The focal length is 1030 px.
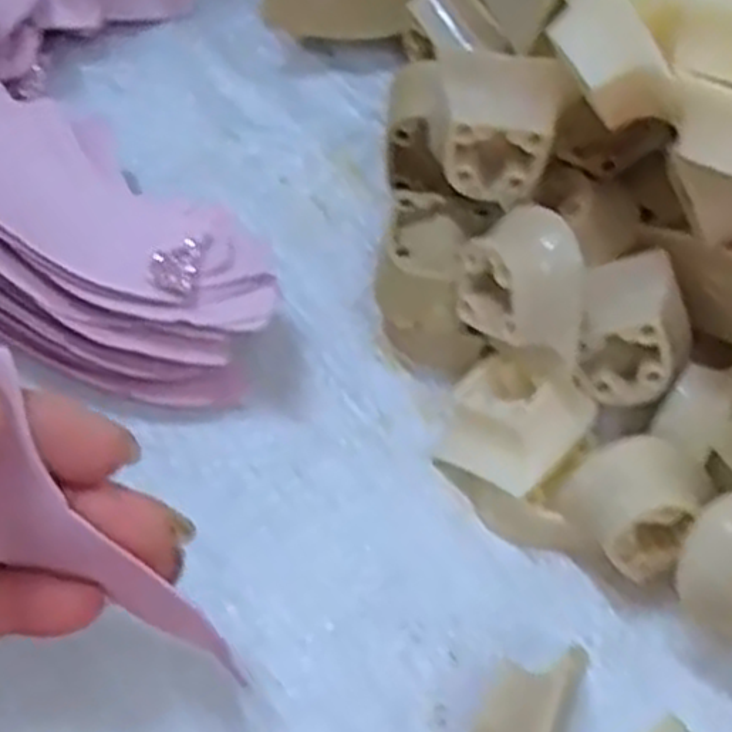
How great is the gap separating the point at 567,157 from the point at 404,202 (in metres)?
0.055

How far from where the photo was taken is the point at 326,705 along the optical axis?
0.318 m

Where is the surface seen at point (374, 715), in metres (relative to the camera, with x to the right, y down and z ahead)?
(0.002, 0.107, 0.320)

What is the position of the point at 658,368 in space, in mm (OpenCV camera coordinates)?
(90, 1, 323)

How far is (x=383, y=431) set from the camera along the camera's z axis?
35.1cm

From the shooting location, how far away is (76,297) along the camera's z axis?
310 mm

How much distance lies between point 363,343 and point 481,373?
4.4cm

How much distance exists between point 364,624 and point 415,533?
33 mm

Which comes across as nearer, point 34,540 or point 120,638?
point 34,540

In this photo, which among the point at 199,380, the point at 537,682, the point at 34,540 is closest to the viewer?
the point at 34,540

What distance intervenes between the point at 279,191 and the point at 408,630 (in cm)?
15.8

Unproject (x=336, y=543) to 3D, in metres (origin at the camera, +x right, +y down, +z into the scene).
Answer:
(-0.010, 0.057, 0.334)

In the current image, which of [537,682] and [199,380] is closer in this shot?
[537,682]

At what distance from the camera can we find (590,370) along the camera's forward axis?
33.2cm

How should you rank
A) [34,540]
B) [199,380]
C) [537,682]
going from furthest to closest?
[199,380] → [537,682] → [34,540]

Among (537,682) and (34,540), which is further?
(537,682)

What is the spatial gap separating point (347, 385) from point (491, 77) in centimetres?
11.3

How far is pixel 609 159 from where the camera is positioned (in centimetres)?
33.8

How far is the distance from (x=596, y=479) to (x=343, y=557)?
84 millimetres

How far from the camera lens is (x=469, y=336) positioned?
0.340 m

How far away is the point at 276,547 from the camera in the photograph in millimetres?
331

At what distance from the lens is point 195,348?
12.63 inches

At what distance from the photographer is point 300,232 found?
36.4 centimetres
